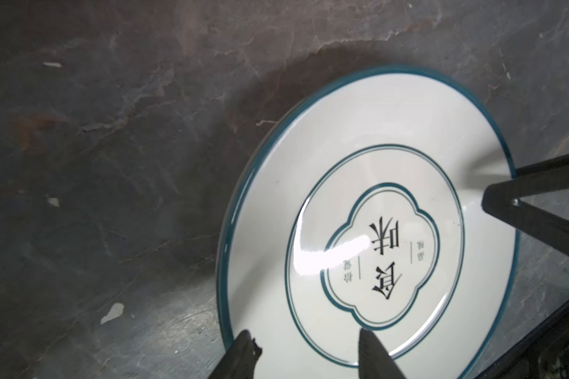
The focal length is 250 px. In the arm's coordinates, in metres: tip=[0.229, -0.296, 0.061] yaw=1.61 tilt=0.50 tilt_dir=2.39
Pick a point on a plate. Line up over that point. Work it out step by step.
Plate: pixel (367, 247)
Going straight down, the gripper lands at: (277, 293)
Gap right in the image: about 0.059 m
Gap up in the image: about 0.014 m
Image right, in the arm's axes = (cos(yaw), sin(yaw)) = (cos(1.61), sin(1.61)) = (-0.039, 0.999)
Image up, in the arm's axes = (-sin(yaw), cos(yaw)) = (-0.999, -0.039)
Move = gap right * image right + gap up * image up = 0.059 * (-0.039, 0.999) + 0.014 * (-0.999, -0.039) = (-0.016, 0.058) m
Target = tip + move = (0.229, -0.296) + (-0.016, 0.058) = (0.213, -0.238) m
Distance to move = sqrt((-0.016)^2 + 0.058^2) = 0.060 m
Lined up to begin with (within 0.02 m)? 0.060 >= 0.02, so no
